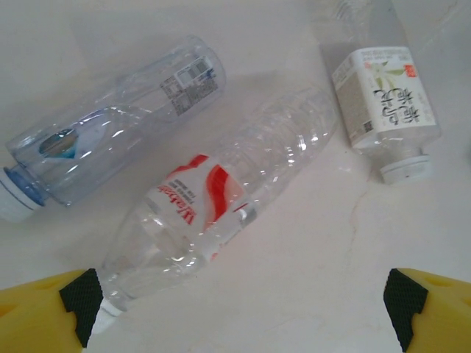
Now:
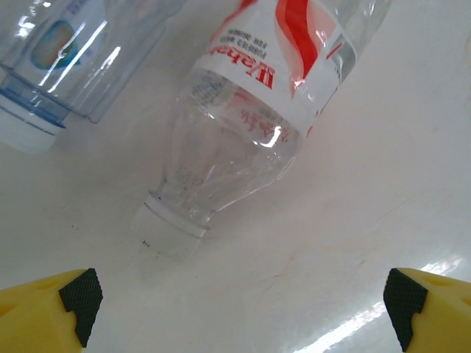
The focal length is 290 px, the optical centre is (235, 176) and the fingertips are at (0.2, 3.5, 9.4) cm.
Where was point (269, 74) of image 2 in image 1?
[191, 215]
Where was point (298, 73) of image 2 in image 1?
[211, 219]
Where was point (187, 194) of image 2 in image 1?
[118, 279]
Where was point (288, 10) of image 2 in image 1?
[215, 178]
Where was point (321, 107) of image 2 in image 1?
[224, 241]
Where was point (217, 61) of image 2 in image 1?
[161, 197]
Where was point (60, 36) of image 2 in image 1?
[68, 140]
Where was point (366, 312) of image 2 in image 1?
out of view
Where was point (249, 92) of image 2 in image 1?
[175, 223]
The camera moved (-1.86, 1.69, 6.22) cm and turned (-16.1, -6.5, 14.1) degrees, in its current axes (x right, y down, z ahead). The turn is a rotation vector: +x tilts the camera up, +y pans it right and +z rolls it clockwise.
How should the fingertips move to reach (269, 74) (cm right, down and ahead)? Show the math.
Match in image 1: (191, 215)
Lens distortion: small
With the camera's turn undone = (191, 215) rotated by (16.1, 6.5, -14.1) degrees = (225, 139)
Disparity in y = 139 - 74 = 65 px
Pixels from centre = 139 - 176 = -37 px
Depth = (focal length · move down - pixels from centre · move ahead) / disparity = (290 · 1.69 - (-37) · 6.22) / 65 = (490.1 - (-230.14)) / 65 = 720.24 / 65 = 11.1 cm
Right of the camera = (x - centre x) · depth / focal length = (269 - 235) · 11.1 / 290 = 1.3 cm
Down from the camera = (y - centre y) · depth / focal length = (74 - 176) · 11.1 / 290 = -3.9 cm
From the fingertips = (right, down, depth) - fingertips = (1.3, -3.9, 11.1) - (0.2, 3.5, 9.4) = (1.1, -7.4, 1.7) cm
Between the fingers? no
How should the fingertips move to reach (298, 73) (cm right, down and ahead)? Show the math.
Match in image 1: (211, 219)
Lens distortion: small
With the camera's turn undone = (211, 219) rotated by (16.1, 6.5, -14.1) degrees = (245, 138)
Disparity in y = 138 - 73 = 65 px
Pixels from centre = 138 - 176 = -38 px
Depth = (focal length · move down - pixels from centre · move ahead) / disparity = (290 · 1.69 - (-38) · 6.22) / 65 = (490.1 - (-236.36)) / 65 = 726.46 / 65 = 11.2 cm
Right of the camera = (x - centre x) · depth / focal length = (298 - 235) · 11.2 / 290 = 2.4 cm
Down from the camera = (y - centre y) · depth / focal length = (73 - 176) · 11.2 / 290 = -4.0 cm
From the fingertips = (right, down, depth) - fingertips = (2.4, -4.0, 11.2) - (0.2, 3.5, 9.4) = (2.2, -7.5, 1.8) cm
Between the fingers? no
